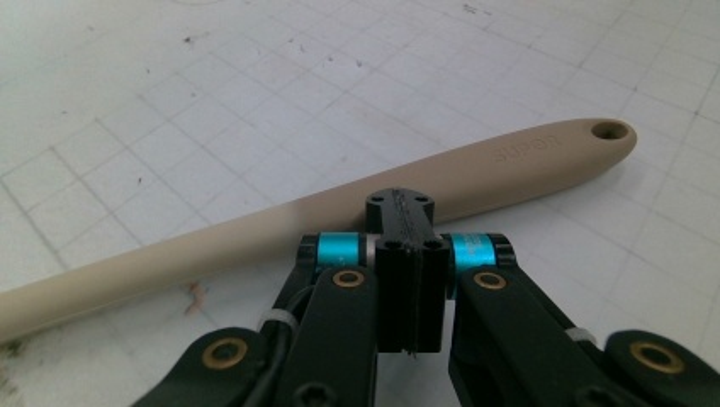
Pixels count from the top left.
Input: Estimate how far from the lens pixel column 118, row 282 is.
1. 33 cm
2. 10 cm
3. 60 cm
4. 19 cm
Output: 2
Input: Let me know the depth of pixel column 629, row 207.
1. 6 cm
2. 12 cm
Output: 2
Input: I'm trying to tell which is farther from the camera, pixel column 80, row 122 or pixel column 433, row 306.
1. pixel column 433, row 306
2. pixel column 80, row 122
Output: 2
Input: depth check: pixel column 22, row 362 vs pixel column 513, row 107, which is farther
1. pixel column 22, row 362
2. pixel column 513, row 107
Output: 2
Input: What distance separates pixel column 405, row 148 from pixel column 80, row 122?
1. 14 cm
2. 7 cm
Output: 1
